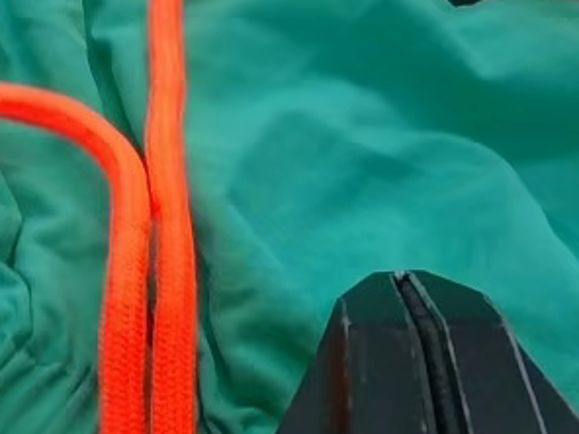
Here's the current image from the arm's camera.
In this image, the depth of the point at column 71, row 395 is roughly 0.087 m.
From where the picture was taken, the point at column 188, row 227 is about 0.101 m away.
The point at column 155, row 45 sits 0.134 m from the camera.
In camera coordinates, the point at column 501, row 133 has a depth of 0.142 m.
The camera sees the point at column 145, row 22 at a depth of 0.145 m.
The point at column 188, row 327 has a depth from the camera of 0.091 m.
